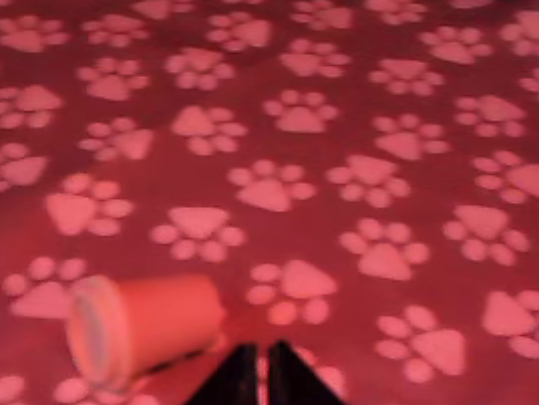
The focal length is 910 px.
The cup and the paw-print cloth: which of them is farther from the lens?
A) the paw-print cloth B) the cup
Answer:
A
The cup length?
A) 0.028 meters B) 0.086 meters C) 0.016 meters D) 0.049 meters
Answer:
D
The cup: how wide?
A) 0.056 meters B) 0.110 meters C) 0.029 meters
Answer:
C
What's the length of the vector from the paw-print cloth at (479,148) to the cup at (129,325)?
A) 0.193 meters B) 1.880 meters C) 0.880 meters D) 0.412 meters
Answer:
A
